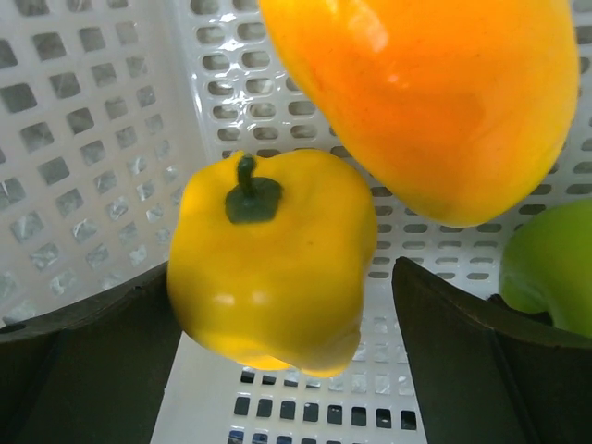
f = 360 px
What is the current distance between the fingertips and the yellow pepper near (273, 254)?
A: 2.2 cm B: 4.3 cm C: 8.4 cm
B
how far away is the green apple near (551, 269) from the camera in this shot
A: 11.2 cm B: 7.4 cm
A
The green apple near (551, 269): left or right of the hand?
A: left B: right
B
